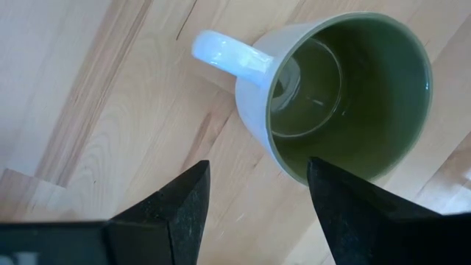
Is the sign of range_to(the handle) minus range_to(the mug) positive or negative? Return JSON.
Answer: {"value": "negative"}
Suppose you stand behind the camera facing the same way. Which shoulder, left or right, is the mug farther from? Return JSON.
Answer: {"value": "left"}
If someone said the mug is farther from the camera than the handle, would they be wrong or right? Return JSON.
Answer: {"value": "right"}
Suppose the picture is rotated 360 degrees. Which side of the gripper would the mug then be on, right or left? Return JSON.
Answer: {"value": "right"}
